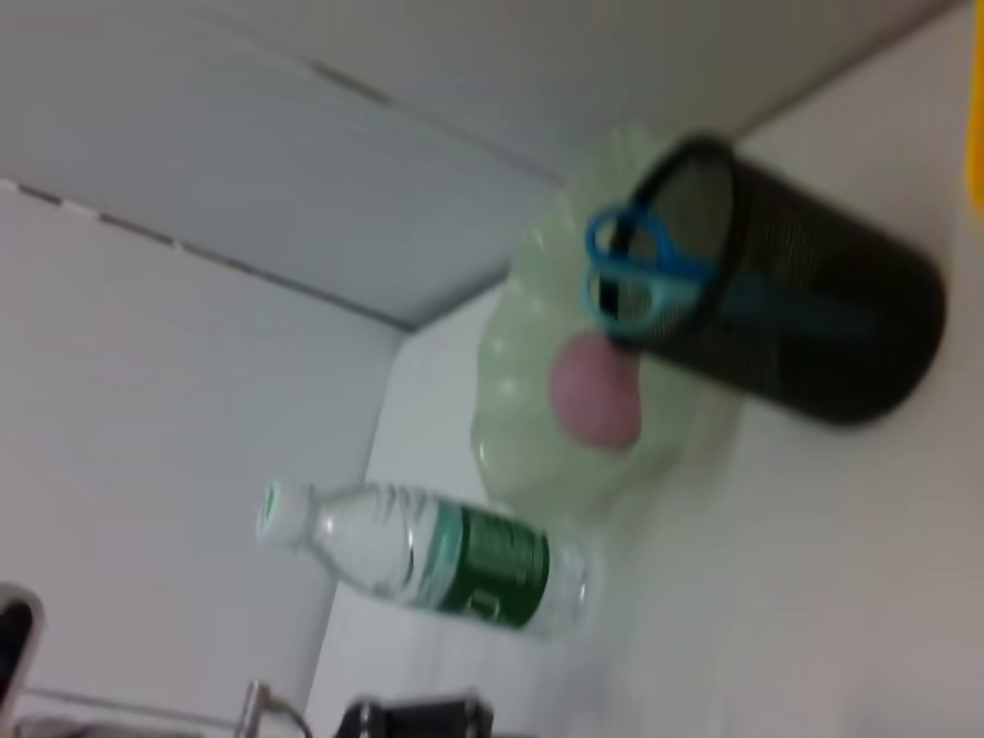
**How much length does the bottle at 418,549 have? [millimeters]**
179 mm

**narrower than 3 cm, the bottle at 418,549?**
no

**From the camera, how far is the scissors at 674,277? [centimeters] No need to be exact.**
37 cm

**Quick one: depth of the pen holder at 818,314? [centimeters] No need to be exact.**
34 cm

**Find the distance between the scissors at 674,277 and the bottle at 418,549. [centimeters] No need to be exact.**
20 cm

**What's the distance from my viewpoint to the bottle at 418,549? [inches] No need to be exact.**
19 in

